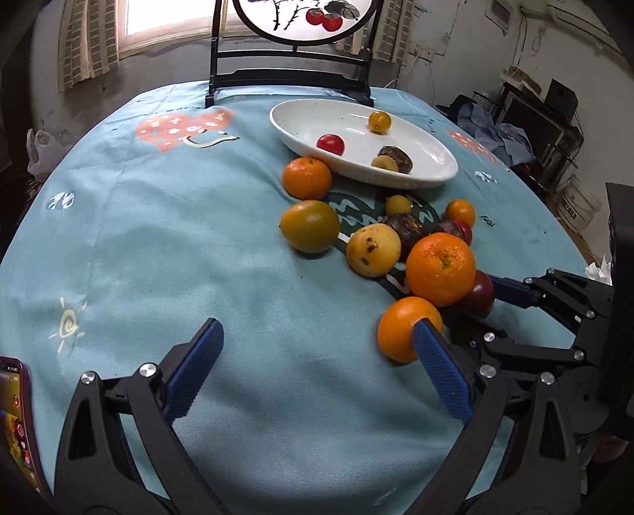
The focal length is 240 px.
Query: Advising a photographer using on-camera flash on two matching objects: which risks being overexposed, the red tomato @ (x=329, y=142) or the small yellow fruit @ (x=373, y=251)?
Result: the small yellow fruit
Query: Which side of the red tomato @ (x=329, y=142), right or left as the camera sees it, would you poke so that it slides farther from the orange fruit @ (x=441, y=263)?
Result: right
Query: Compared with the red tomato @ (x=329, y=142), does the small yellow fruit @ (x=373, y=251) need the focus ring turned more toward infinity?
Result: no
